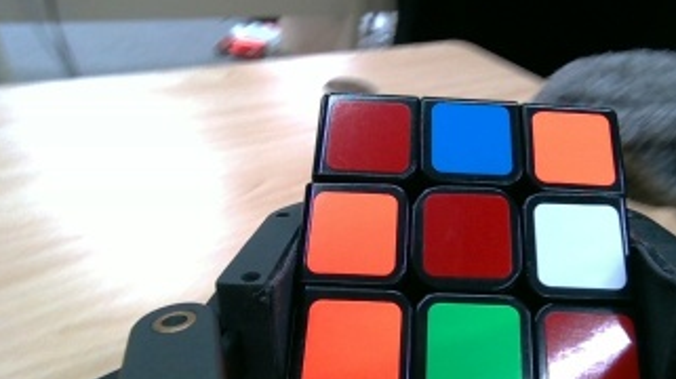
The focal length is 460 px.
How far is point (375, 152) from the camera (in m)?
0.092
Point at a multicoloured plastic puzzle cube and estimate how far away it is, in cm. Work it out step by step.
Position in the image: (466, 316)
Edges: (302, 250), (626, 267)
Size in pixels = sqrt((626 - 302)^2 + (267 - 250)^2) = 324 px
Physical size ≈ 6.1 cm
Distance = focal length * physical size / size in pixels = 460 * 6.1 / 324 = 8.7 cm
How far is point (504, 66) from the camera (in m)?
0.573
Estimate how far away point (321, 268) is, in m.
0.086
